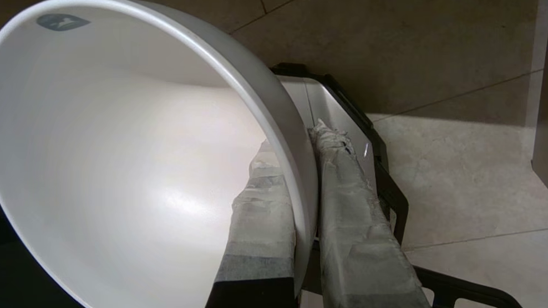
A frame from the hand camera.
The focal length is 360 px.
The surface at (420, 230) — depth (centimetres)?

approx. 88.6 cm

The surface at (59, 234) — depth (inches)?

approx. 6.1 in

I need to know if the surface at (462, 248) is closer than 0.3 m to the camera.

no

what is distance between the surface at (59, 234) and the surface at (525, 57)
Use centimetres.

approx. 83.6 cm

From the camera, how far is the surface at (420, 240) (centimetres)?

approx. 89.3 cm

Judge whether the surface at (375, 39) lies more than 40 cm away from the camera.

yes

